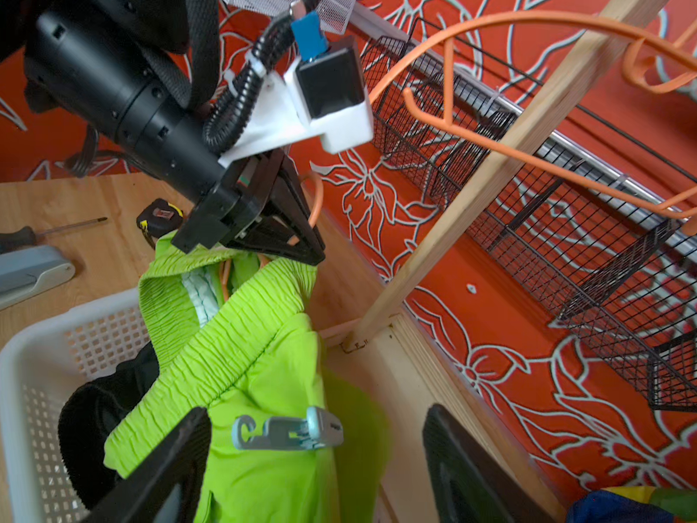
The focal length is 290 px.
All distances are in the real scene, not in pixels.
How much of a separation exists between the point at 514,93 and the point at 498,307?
33.8 centimetres

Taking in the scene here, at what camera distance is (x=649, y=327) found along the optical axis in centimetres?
44.6

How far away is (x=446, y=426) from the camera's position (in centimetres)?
8.6

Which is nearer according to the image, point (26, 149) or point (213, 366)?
point (213, 366)

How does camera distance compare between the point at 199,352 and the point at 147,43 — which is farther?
the point at 199,352

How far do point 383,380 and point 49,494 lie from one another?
17.31 inches

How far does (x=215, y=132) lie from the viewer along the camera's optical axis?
0.15 meters

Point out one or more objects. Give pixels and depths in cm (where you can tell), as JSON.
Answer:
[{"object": "pale blue clothespin", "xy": [286, 434]}, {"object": "tape measure", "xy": [160, 216], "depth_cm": 51.4}]

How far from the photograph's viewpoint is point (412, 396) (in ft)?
1.77

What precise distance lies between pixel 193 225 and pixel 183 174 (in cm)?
3.1

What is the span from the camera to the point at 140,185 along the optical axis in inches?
22.72

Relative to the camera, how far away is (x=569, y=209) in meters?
0.47

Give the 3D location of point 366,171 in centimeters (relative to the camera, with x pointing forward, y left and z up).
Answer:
(71.3, -3.8, 20.3)

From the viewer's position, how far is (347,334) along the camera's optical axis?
1.710 ft

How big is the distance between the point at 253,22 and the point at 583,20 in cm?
62.2

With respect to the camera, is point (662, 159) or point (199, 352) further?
point (662, 159)

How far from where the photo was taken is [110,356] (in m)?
0.35

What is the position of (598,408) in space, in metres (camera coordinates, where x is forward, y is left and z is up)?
(0.512, -0.390, -0.216)
